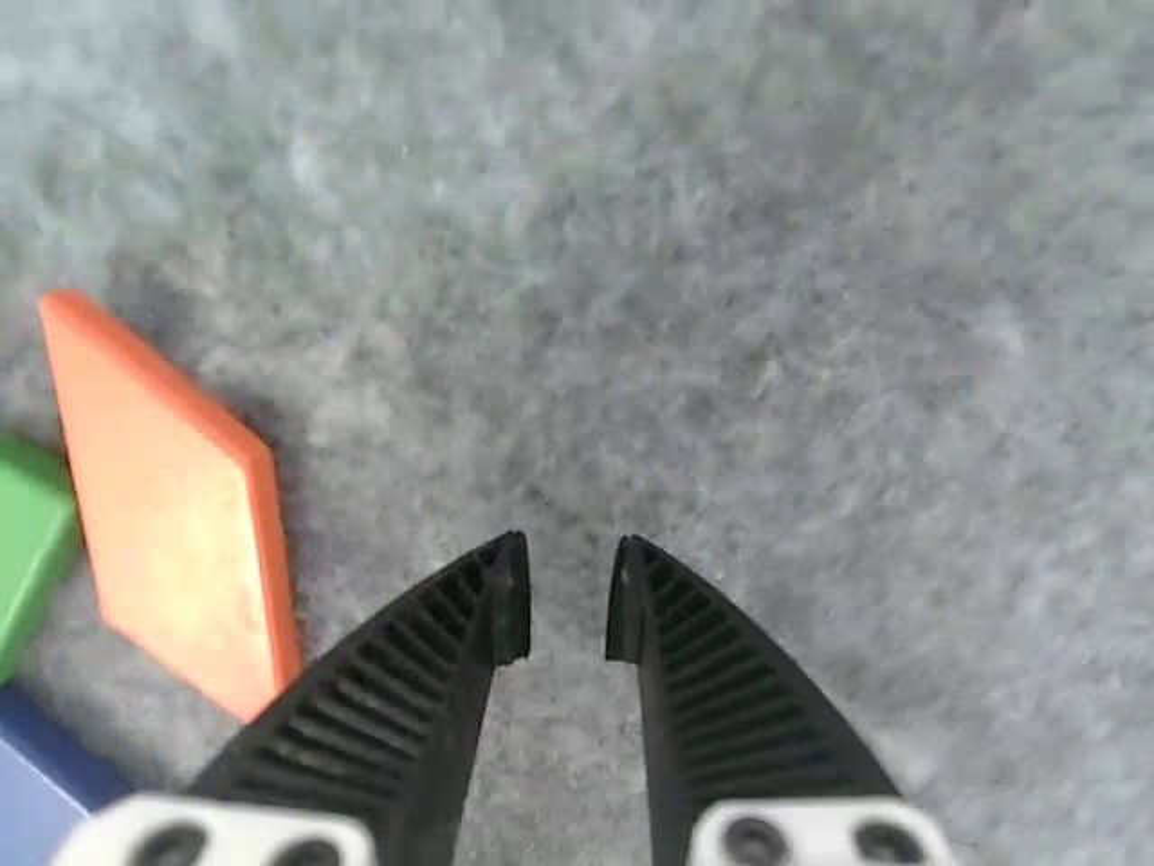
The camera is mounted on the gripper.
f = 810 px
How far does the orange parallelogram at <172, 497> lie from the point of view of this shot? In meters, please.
0.114m
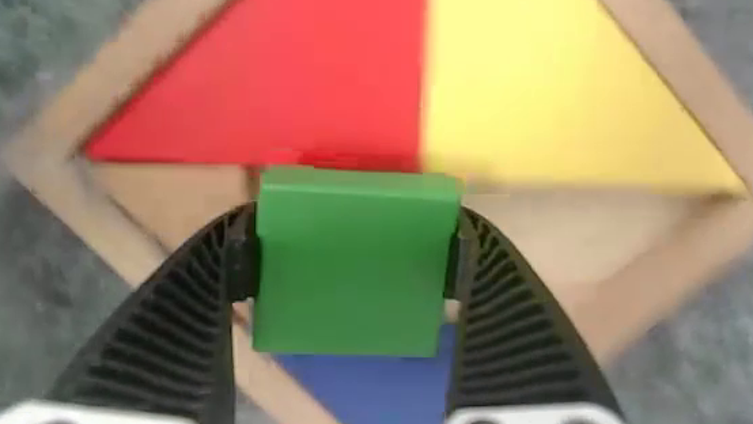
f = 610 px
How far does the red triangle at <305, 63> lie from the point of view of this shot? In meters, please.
0.125m
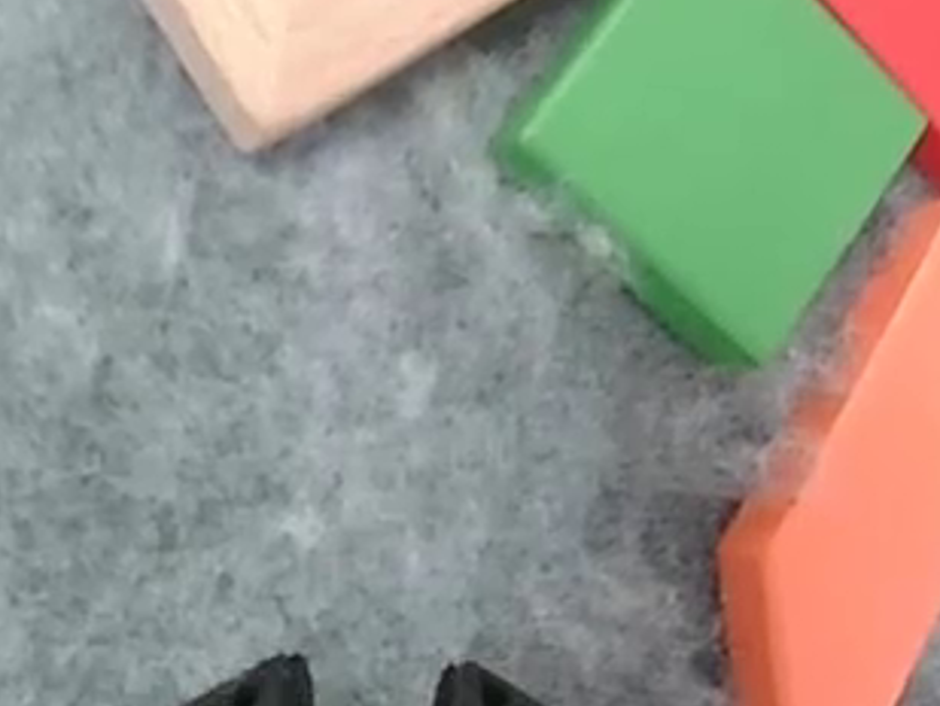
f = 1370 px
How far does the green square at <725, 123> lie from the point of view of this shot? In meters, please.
0.133m
